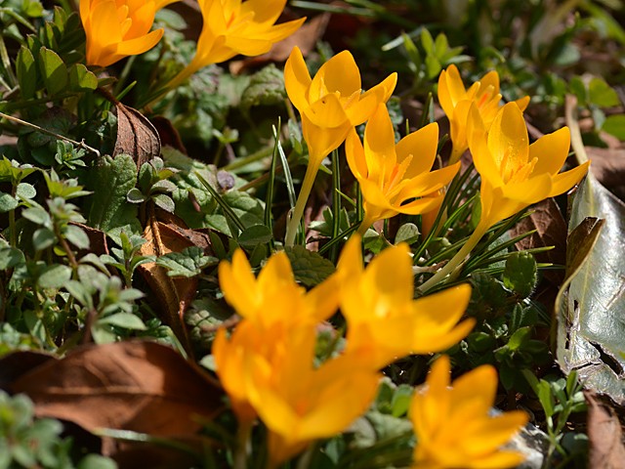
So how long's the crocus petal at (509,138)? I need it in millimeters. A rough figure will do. 30 millimeters
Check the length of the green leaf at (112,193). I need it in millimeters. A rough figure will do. 33 millimeters
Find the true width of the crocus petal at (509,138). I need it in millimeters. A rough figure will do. 16 millimeters
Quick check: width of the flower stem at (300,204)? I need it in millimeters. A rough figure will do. 4 millimeters
